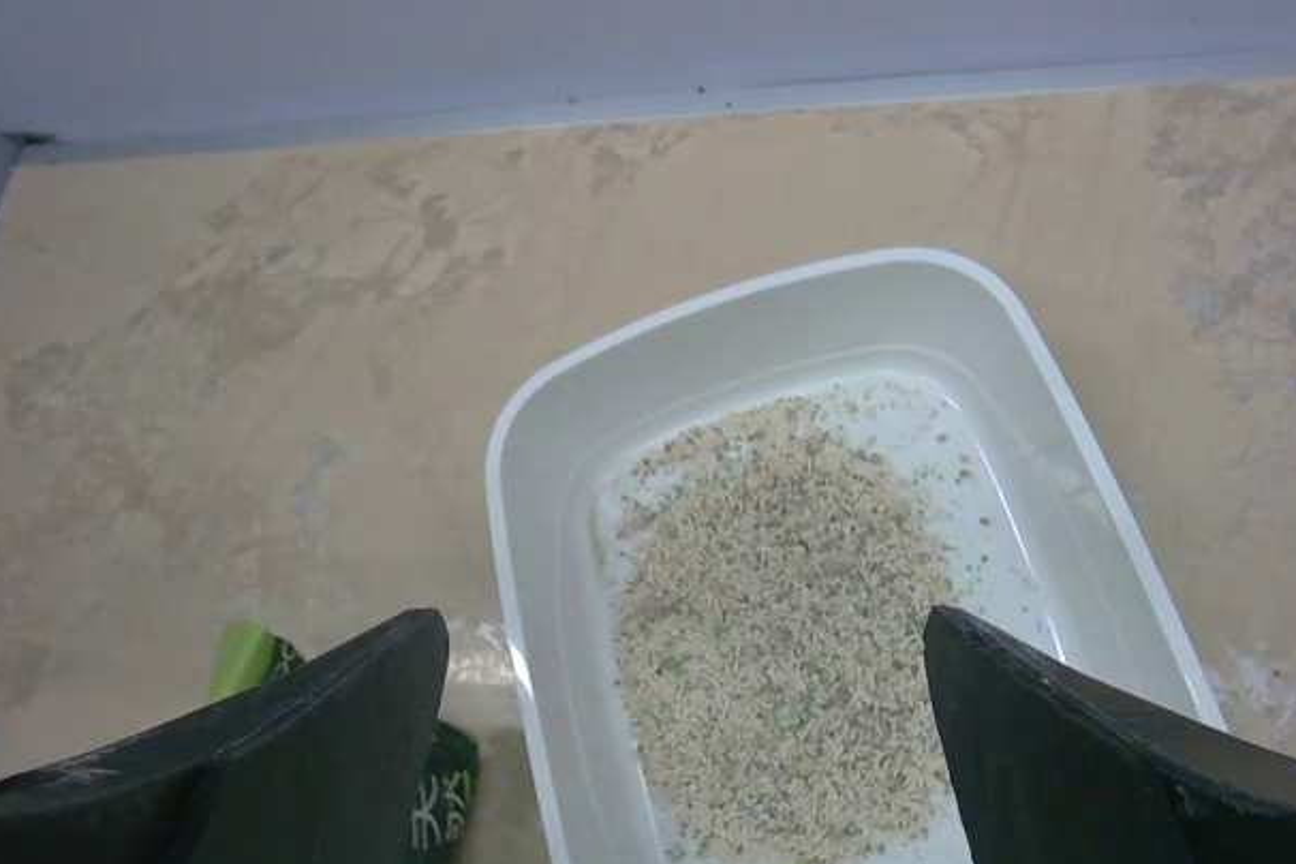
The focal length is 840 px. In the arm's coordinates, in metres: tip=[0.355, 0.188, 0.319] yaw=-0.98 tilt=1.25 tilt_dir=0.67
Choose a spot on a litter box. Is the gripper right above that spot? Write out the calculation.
Litter box: at (939, 368)
Going straight down, the gripper lands at: (813, 765)
Gap right in the picture ≈ 0.080 m
Gap up in the picture ≈ 0.209 m
Picture right, in the arm's axes = (cos(yaw), sin(yaw)) = (cos(-0.98), sin(-0.98)) = (0.557, -0.830)
Picture up, in the arm's axes = (-sin(yaw), cos(yaw)) = (0.830, 0.557)
Move = gap right · picture right + gap up · picture up = 0.080 · (0.557, -0.830) + 0.209 · (0.830, 0.557) = (0.218, 0.050) m
Goal = tip + move = (0.355, 0.188) + (0.218, 0.050) = (0.573, 0.238) m
Length of the move = √(0.218² + 0.050²) = 0.224 m
Lined up (within 0.02 m)? 0.224 ≥ 0.02, so no
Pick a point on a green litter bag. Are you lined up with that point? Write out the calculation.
Green litter bag: at (255, 657)
Going straight down, the gripper lands at: (813, 765)
Gap right in the picture ≈ -0.188 m
Gap up in the picture ≈ 0.026 m
Picture right, in the arm's axes = (cos(yaw), sin(yaw)) = (cos(-0.98), sin(-0.98)) = (0.557, -0.830)
Picture up, in the arm's axes = (-sin(yaw), cos(yaw)) = (0.830, 0.557)
Move = gap right · picture right + gap up · picture up = -0.188 · (0.557, -0.830) + 0.026 · (0.830, 0.557) = (-0.083, 0.171) m
Goal = tip + move = (0.355, 0.188) + (-0.083, 0.171) = (0.272, 0.359) m
Length of the move = √((-0.083)² + 0.171²) = 0.190 m
Lined up (within 0.02 m)? 0.190 ≥ 0.02, so no
